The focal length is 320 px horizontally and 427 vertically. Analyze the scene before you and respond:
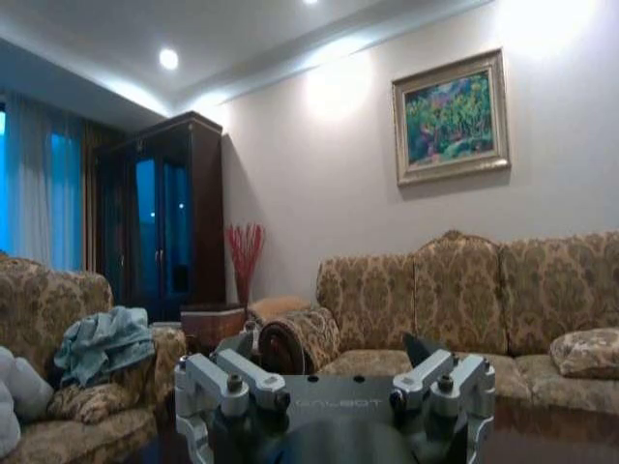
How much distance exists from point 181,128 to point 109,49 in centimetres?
86.3

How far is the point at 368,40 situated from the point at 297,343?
2.067m

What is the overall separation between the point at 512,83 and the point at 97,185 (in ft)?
14.151

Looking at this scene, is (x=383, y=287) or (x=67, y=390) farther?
(x=383, y=287)

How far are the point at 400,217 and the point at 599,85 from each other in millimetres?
1424

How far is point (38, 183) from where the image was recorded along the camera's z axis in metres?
3.343

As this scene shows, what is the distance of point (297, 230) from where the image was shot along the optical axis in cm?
300.0

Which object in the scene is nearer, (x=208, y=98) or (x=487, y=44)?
(x=487, y=44)

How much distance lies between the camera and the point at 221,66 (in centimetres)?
334.2

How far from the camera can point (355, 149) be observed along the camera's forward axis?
9.129 feet

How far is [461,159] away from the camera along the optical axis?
94.76 inches

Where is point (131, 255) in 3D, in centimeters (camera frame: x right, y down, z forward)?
(-197.3, 15.0, 340.9)

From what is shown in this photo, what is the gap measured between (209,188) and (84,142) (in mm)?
1823

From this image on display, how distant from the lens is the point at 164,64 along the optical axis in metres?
3.267

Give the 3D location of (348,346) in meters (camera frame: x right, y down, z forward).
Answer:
(0.268, 0.601, 2.305)

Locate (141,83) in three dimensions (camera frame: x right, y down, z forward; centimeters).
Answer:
(-185.4, -125.5, 340.0)

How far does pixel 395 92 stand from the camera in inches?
103.09

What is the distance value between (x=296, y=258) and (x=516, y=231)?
179.0 cm

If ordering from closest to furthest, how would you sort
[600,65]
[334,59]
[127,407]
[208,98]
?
[127,407] < [600,65] < [334,59] < [208,98]

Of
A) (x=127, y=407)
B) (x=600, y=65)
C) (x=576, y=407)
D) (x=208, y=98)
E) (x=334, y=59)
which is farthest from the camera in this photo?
(x=208, y=98)

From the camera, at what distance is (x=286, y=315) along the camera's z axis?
81.11 inches

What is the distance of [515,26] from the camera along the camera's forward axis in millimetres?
2288

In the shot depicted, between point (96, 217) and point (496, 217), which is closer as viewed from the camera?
point (496, 217)
